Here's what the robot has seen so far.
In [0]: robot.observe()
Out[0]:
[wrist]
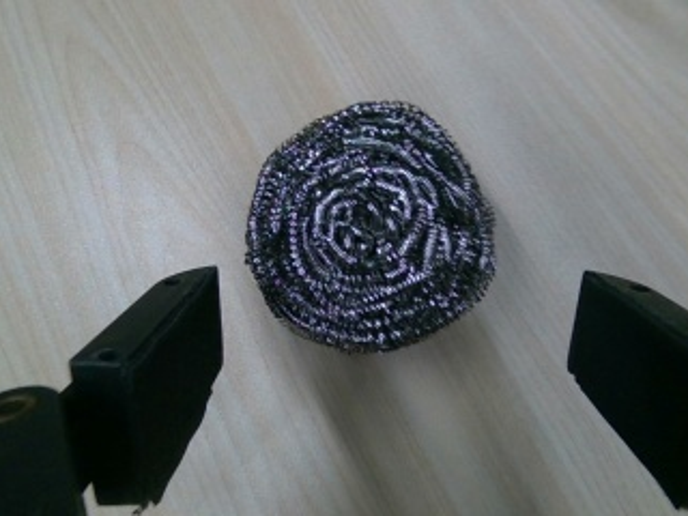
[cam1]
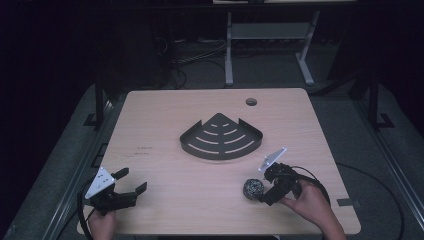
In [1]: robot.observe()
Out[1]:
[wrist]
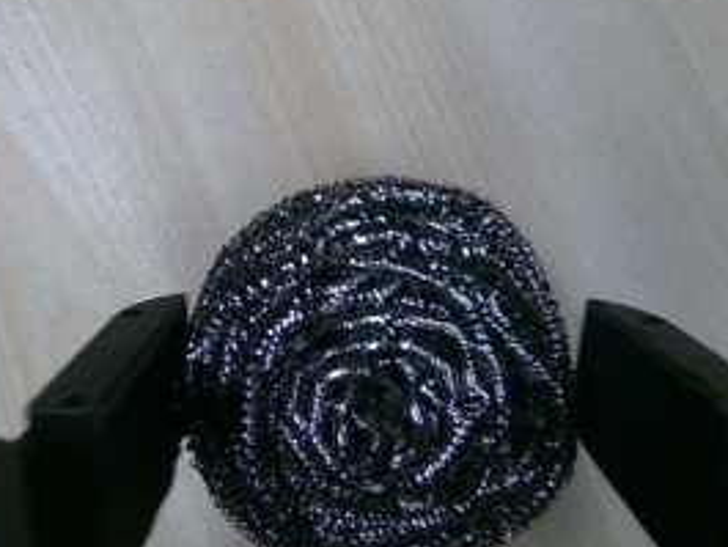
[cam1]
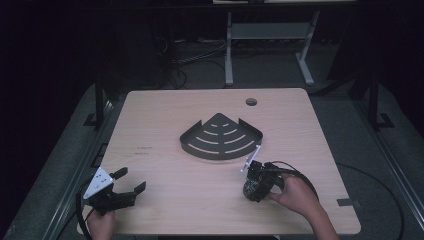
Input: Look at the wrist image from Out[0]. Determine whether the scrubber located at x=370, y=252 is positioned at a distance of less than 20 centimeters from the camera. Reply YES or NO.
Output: YES.
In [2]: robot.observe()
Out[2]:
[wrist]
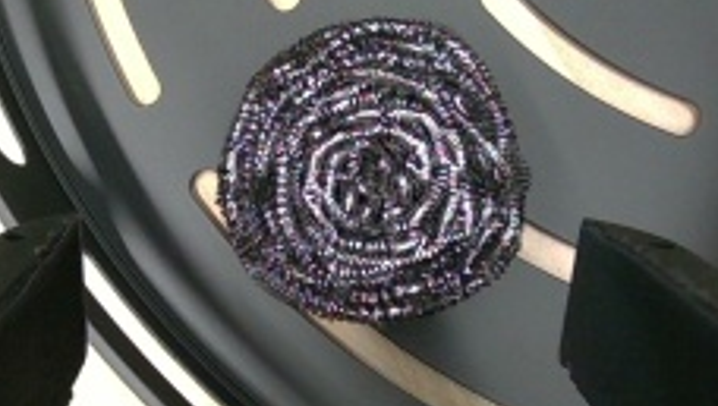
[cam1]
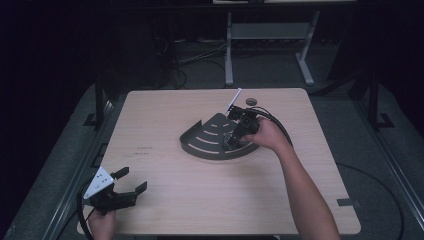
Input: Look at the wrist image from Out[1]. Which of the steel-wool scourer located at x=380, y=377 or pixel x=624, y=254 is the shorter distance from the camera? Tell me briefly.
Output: The steel-wool scourer located at x=380, y=377 is the nearer one.
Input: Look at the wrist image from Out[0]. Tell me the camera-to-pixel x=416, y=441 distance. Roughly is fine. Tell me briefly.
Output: Approximately 13 centimeters.
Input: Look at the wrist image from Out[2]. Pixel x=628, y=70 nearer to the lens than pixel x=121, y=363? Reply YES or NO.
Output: NO.
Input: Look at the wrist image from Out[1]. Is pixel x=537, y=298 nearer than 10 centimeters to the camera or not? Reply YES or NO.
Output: YES.
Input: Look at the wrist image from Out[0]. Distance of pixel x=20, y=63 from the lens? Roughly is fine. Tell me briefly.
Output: The depth is 16 centimeters.
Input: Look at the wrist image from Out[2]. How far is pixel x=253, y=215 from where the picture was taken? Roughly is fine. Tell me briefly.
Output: Looks like 13 centimeters.
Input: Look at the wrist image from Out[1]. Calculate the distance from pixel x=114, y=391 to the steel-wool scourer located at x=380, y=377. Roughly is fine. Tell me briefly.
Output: The distance is about 3 centimeters.
